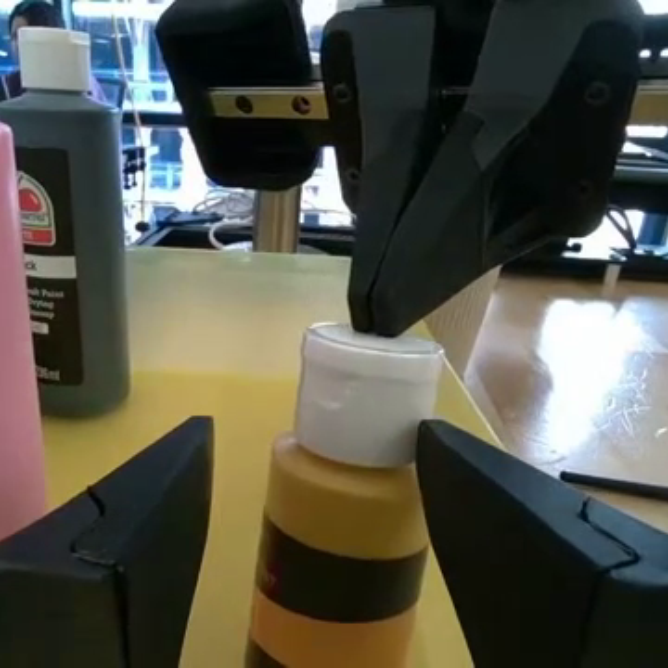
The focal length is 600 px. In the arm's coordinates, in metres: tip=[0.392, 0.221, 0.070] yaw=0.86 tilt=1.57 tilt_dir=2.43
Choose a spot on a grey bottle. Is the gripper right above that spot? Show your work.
Grey bottle: pixel (64, 127)
Spot straight below the gripper: (313, 444)
Offset right in the image ≈ -0.088 m
Offset up in the image ≈ 0.148 m
Image right, in the arm's axes = (cos(yaw), sin(yaw)) = (cos(0.86), sin(0.86)) = (0.652, 0.758)
Image up, in the arm's axes = (-sin(yaw), cos(yaw)) = (-0.758, 0.652)
Move = offset right · image right + offset up · image up = -0.088 · (0.652, 0.758) + 0.148 · (-0.758, 0.652) = (-0.170, 0.030) m
Goal = tip + move = (0.392, 0.221) + (-0.170, 0.030) = (0.222, 0.251) m
Distance to move = √((-0.170)² + 0.030²) = 0.173 m
Lined up (within 0.02 m)? 0.173 ≥ 0.02, so no
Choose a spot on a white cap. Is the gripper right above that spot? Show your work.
White cap: pixel (370, 373)
Spot straight below the gripper: (313, 444)
Offset right in the image ≈ 0.009 m
Offset up in the image ≈ -0.001 m
Image right, in the arm's axes = (cos(yaw), sin(yaw)) = (cos(0.86), sin(0.86)) = (0.652, 0.758)
Image up, in the arm's axes = (-sin(yaw), cos(yaw)) = (-0.758, 0.652)
Move = offset right · image right + offset up · image up = 0.009 · (0.652, 0.758) + (-0.001) · (-0.758, 0.652) = (0.007, 0.006) m
Goal = tip + move = (0.392, 0.221) + (0.007, 0.006) = (0.399, 0.227) m
Distance to move = √(0.007² + 0.006²) = 0.009 m
Lined up (within 0.02 m)? 0.009 < 0.02, so yes
